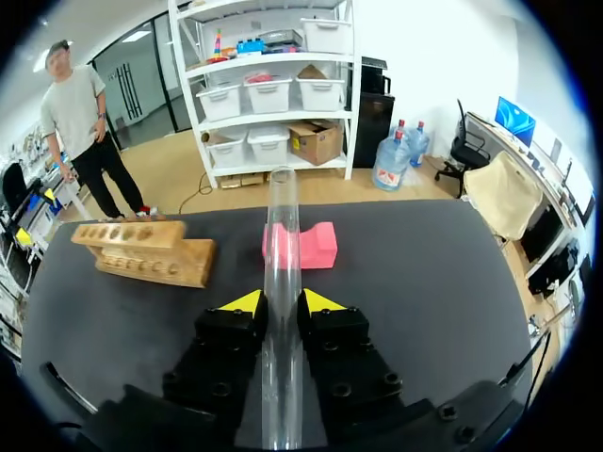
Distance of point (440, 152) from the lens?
184.7 cm

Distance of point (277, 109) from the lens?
118.0 cm

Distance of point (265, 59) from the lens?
91.2 cm

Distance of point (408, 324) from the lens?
17.5 cm

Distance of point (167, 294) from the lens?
21.3 cm

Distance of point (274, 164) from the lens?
151.3 cm

